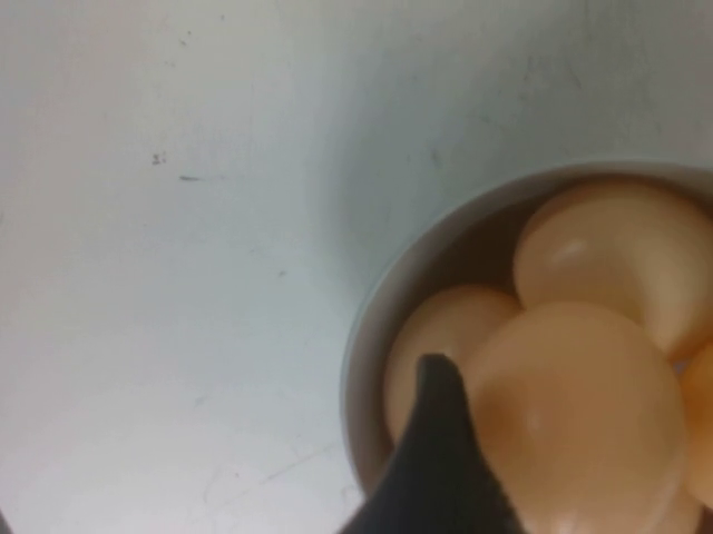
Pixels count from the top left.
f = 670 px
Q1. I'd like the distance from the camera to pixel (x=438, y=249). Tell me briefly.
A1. It's 17 cm away.

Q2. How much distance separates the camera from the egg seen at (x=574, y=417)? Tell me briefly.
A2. I'd say 12 cm.

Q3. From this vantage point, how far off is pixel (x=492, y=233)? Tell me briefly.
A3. Depth: 18 cm.

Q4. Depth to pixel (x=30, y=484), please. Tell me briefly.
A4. Roughly 25 cm.

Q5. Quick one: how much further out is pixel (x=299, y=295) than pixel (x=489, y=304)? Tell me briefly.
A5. About 5 cm further away.

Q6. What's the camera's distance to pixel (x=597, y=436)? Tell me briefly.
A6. Around 12 cm.

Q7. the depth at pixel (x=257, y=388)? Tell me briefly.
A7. About 22 cm.

